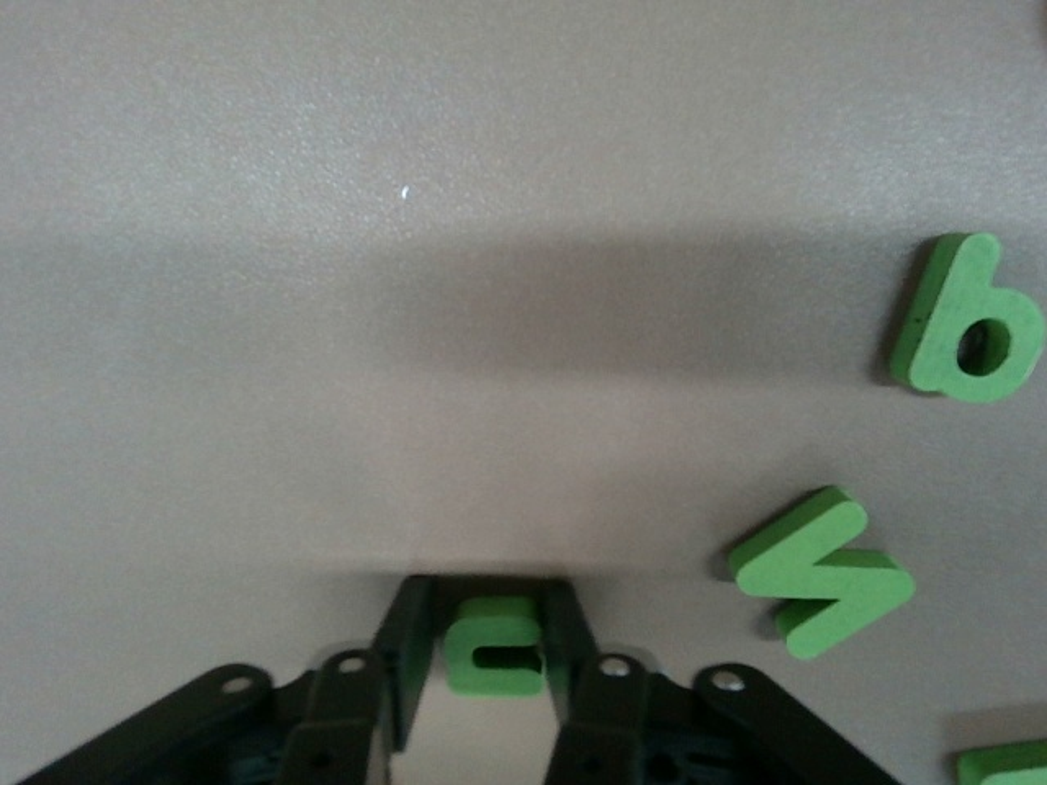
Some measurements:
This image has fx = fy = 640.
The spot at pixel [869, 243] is 0.0 cm above the table.
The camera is 14.0 cm above the table.
